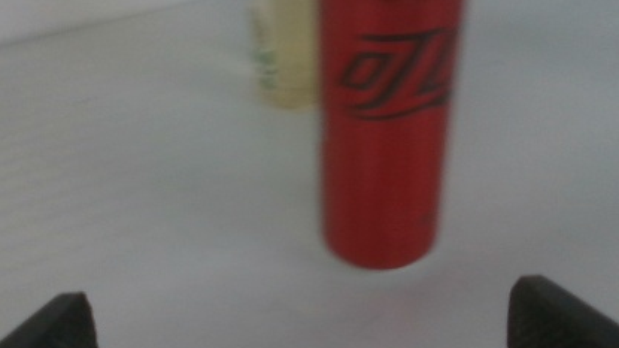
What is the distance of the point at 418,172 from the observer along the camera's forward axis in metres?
0.273

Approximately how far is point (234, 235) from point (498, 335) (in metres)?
0.133

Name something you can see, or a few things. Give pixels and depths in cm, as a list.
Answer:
- can (394, 87): 24.0 cm
- yellow bottle (284, 14): 38.7 cm

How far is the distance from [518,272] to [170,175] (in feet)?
0.632

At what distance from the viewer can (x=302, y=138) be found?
0.408 m

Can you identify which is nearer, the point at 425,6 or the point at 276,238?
the point at 425,6

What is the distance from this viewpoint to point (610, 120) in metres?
0.401

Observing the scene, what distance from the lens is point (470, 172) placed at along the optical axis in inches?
14.59

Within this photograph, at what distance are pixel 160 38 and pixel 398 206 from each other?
1.043ft

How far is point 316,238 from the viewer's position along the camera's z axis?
0.336 meters

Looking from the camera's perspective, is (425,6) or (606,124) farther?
(606,124)

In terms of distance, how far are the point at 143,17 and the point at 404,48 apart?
0.390 m

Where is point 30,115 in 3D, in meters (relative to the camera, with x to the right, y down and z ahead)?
(-0.187, -0.039, 0.447)

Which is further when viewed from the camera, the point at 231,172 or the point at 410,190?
the point at 231,172

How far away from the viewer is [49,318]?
103mm

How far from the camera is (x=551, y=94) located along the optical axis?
42.7cm

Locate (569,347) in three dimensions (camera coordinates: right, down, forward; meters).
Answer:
(0.037, 0.025, 0.099)

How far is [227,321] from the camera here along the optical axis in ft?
0.967
